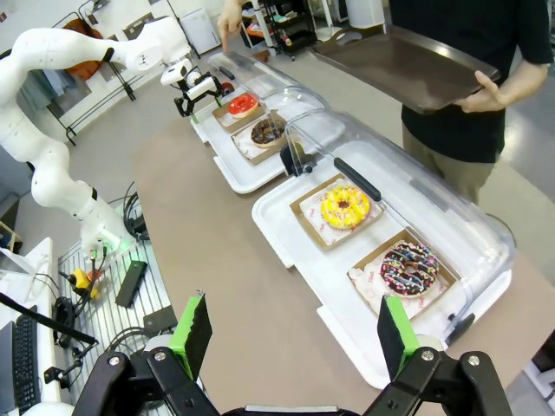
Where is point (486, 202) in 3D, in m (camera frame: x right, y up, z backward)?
(1.106, 0.067, -1.421)

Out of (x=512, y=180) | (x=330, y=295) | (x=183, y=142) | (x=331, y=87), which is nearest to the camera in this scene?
(x=330, y=295)

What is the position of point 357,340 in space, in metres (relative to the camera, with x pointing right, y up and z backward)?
(0.125, -0.197, -0.457)

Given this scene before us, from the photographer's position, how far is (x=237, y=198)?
2.382 ft

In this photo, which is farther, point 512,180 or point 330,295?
point 512,180

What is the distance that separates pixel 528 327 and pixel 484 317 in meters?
0.09

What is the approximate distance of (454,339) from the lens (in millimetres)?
377

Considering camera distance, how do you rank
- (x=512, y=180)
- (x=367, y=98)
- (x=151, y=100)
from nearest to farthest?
(x=512, y=180)
(x=367, y=98)
(x=151, y=100)

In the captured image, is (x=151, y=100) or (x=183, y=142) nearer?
(x=183, y=142)

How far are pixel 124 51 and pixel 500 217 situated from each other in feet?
5.73

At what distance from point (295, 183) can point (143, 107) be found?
10.653 ft

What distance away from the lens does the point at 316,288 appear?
52.9 cm

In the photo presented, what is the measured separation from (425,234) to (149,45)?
0.74 meters

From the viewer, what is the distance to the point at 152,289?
0.83m

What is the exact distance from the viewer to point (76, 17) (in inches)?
105.55

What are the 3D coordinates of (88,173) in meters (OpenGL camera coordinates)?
(-1.953, 0.424, -2.806)

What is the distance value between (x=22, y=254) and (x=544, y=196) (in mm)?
4417

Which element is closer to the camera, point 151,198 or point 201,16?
point 151,198

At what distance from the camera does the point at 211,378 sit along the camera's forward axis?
19.57 inches

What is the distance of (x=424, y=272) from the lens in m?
0.45

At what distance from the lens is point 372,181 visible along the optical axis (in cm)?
40.3

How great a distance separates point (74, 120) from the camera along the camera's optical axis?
11.335 ft

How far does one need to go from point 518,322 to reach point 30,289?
144.3 cm
